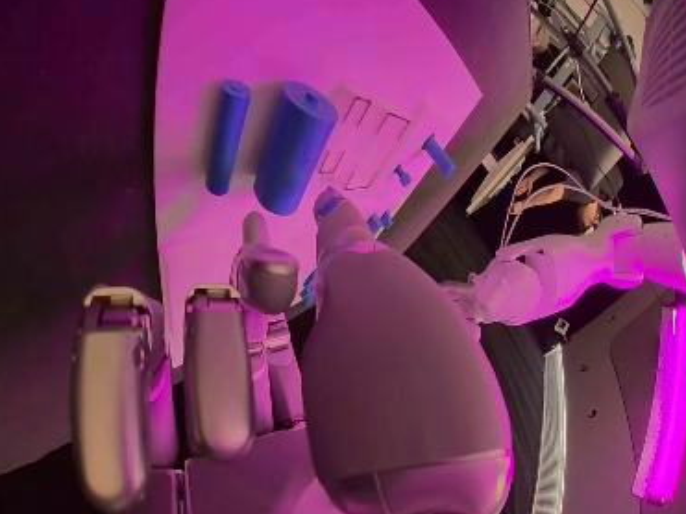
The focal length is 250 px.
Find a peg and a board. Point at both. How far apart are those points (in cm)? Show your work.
Peg: at (226, 134), depth: about 10.2 cm
Board: at (337, 8), depth: about 9.6 cm
Gap across the image: about 7.8 cm
Depth gap = 10.2 - 9.6 = 0.6 cm
Total distance = sqrt(gap across the image^2 + depth gap^2) = sqrt(7.8^2 + 0.6^2) = 7.8 cm
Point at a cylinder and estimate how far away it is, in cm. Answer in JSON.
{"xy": [294, 145], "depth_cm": 11.5}
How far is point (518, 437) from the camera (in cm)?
142.5
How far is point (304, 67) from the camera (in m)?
0.114
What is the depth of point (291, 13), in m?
0.088
